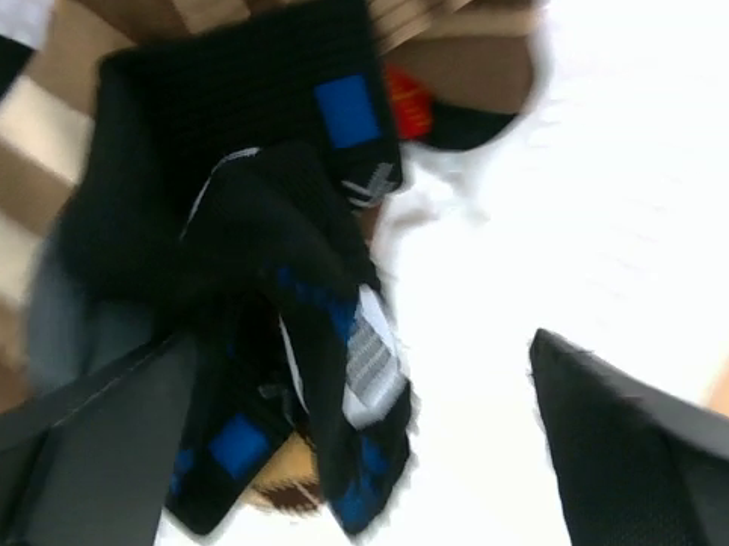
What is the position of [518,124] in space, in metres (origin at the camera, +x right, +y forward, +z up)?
(0.073, 0.282, 0.071)

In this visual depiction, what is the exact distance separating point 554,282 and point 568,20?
12.6 centimetres

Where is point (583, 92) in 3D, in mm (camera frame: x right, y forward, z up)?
(105, 283, 87)

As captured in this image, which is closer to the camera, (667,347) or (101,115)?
(101,115)

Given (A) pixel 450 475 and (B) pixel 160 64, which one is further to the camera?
(A) pixel 450 475

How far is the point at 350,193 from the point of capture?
0.209 m

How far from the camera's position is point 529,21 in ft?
0.699

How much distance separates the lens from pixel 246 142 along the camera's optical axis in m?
0.190

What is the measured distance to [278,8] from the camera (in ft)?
0.611

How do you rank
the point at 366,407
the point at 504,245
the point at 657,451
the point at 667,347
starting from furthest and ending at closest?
1. the point at 667,347
2. the point at 504,245
3. the point at 366,407
4. the point at 657,451

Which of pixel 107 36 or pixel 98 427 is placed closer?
pixel 98 427

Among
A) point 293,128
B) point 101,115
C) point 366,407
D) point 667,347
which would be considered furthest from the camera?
point 667,347

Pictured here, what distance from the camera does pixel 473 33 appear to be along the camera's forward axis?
8.64 inches

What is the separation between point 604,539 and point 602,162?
22.6cm

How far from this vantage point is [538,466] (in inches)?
12.87

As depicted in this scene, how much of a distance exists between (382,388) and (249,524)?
138 mm

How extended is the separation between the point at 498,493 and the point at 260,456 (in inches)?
6.01

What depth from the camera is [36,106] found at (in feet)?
0.640

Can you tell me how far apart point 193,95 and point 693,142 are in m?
0.247

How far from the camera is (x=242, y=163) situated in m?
0.176

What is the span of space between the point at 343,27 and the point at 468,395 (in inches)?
7.81

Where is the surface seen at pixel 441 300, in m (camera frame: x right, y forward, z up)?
(0.037, 0.285, -0.013)

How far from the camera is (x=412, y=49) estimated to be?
0.236 m
